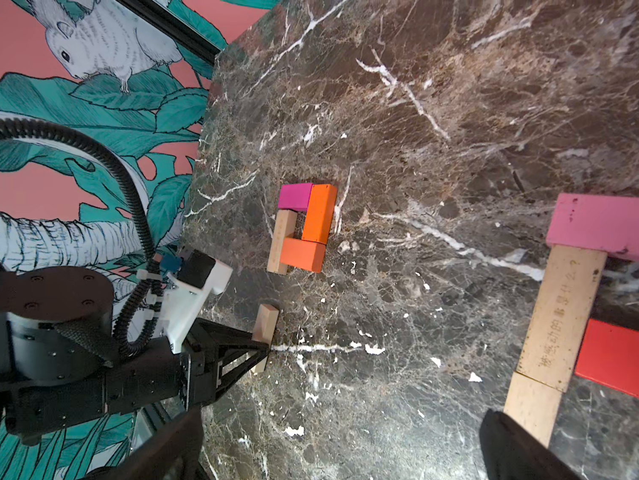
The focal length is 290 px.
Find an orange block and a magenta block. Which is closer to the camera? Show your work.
Orange block: at (323, 192), depth ≈ 31.5 cm
Magenta block: at (295, 193), depth ≈ 34.8 cm
Depths: 31.5 < 34.8
Answer: orange block
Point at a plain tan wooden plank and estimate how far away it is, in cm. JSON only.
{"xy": [567, 294], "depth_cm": 16.2}
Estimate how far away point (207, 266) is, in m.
0.282
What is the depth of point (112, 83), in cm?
56.9
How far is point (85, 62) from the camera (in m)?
0.539
